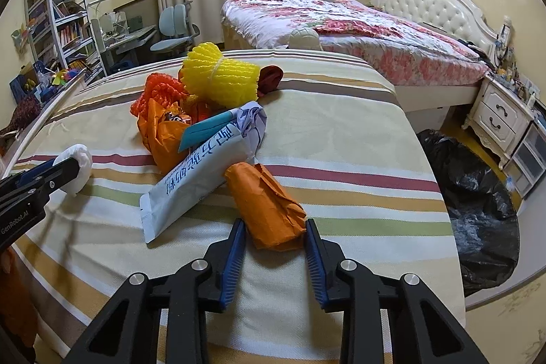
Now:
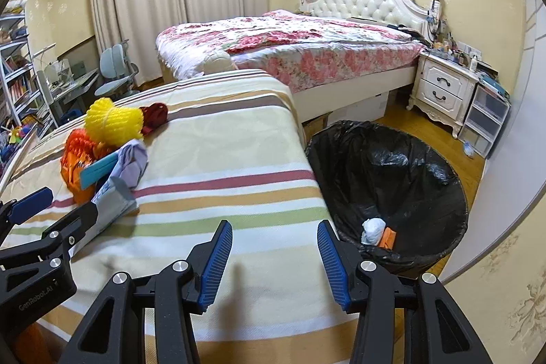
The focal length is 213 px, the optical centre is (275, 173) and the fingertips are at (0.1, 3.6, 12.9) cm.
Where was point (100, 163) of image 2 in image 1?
[211, 122]
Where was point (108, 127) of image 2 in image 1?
[219, 78]
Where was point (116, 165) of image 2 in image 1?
[225, 129]
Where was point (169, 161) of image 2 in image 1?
[298, 138]
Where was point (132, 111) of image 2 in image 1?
[255, 67]
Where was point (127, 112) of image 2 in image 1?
[248, 67]
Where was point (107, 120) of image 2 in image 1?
[218, 69]
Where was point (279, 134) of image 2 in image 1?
[410, 138]
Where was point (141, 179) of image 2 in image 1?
[259, 153]
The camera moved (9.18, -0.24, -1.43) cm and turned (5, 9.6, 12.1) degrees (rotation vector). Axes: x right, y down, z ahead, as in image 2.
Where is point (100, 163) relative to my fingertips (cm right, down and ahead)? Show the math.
Match in image 1: (211, 122)
Lens distortion: too large to triangulate
Estimated depth ≈ 15.0 cm
Right of the camera ≈ -16.4 cm
Down from the camera ≈ -0.9 cm
From the fingertips = (right, down, depth) − fingertips = (-16.4, -0.9, 15.0) − (0.1, 3.6, 12.9) = (-16.5, -4.5, 2.1) cm
Would closing now pinch that exact spot? no
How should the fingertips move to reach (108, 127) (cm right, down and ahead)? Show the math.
Match in image 1: (219, 78)
Lens distortion: too large to triangulate
Estimated depth ≈ 17.3 cm
Right of the camera ≈ -18.0 cm
Down from the camera ≈ -4.9 cm
From the fingertips = (right, down, depth) − fingertips = (-18.0, -4.9, 17.3) − (0.1, 3.6, 12.9) = (-18.1, -8.5, 4.4) cm
Would closing now pinch that exact spot? no
